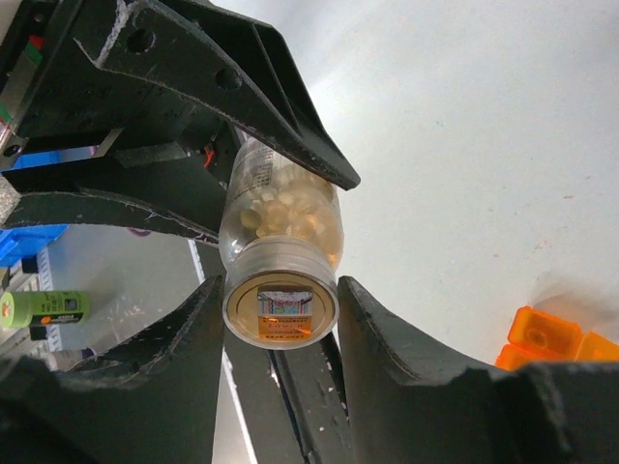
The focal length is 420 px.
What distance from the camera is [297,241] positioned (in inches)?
5.59

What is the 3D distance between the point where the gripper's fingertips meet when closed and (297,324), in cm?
1.7

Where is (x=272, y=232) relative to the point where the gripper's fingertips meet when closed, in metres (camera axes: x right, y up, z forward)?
(-0.004, 0.018, 0.002)

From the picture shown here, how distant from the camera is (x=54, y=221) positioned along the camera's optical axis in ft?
0.478

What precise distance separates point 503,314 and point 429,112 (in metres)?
0.176

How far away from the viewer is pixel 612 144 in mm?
294

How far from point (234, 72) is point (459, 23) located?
11.75 inches

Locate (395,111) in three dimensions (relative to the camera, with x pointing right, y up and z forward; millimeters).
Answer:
(77, 109, 381)

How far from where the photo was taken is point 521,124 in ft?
1.066

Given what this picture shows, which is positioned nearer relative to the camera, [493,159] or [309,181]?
[309,181]

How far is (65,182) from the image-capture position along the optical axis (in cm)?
14.0

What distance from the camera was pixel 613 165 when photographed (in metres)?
0.292

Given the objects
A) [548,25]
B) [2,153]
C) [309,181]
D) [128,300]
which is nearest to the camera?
[2,153]

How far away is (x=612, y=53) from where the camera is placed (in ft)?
0.982

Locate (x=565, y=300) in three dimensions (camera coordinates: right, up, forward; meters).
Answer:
(0.178, -0.048, 0.299)

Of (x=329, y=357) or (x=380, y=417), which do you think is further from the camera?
(x=329, y=357)

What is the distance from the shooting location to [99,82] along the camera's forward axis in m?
0.129

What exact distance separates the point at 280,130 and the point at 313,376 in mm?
298

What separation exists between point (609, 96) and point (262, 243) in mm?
290

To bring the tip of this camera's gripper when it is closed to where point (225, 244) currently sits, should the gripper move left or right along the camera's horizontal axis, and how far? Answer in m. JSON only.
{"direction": "left", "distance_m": 0.023}

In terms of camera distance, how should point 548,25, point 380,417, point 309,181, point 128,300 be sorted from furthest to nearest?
point 128,300 → point 548,25 → point 309,181 → point 380,417

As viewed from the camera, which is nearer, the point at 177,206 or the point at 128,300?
the point at 177,206

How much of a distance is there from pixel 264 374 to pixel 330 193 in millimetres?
300

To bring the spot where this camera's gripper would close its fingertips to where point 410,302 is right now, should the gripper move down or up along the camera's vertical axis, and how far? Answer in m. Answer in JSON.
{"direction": "down", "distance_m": 0.042}

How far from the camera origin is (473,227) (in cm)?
33.6

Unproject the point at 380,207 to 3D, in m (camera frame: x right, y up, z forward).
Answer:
(0.063, 0.022, 0.380)

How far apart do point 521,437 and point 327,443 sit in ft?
1.266
